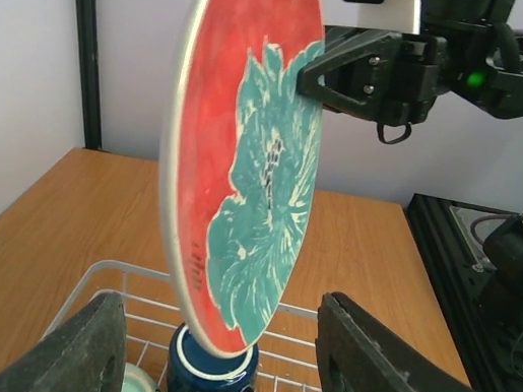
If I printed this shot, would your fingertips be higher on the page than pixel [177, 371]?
yes
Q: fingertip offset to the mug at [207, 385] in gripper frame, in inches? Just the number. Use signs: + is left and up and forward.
[0.3, -9.1, 6.1]
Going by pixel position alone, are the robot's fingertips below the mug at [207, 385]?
no
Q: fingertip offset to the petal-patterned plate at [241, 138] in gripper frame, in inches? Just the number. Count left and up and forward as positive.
[-0.4, 0.1, 4.8]
